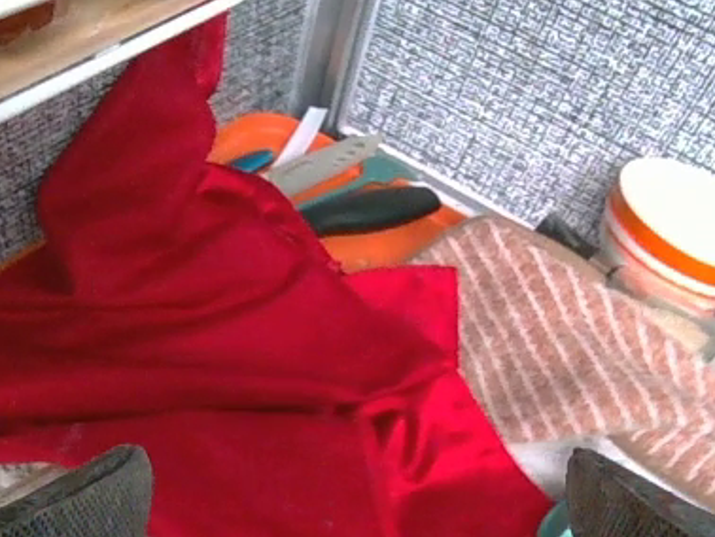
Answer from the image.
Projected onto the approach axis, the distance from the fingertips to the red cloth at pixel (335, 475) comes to 8.6 cm.
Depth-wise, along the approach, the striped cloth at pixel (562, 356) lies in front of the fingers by 18.7 cm.
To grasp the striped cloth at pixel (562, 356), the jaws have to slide right.
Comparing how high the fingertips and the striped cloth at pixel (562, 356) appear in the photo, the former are lower.
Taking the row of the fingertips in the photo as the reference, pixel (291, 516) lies below it.
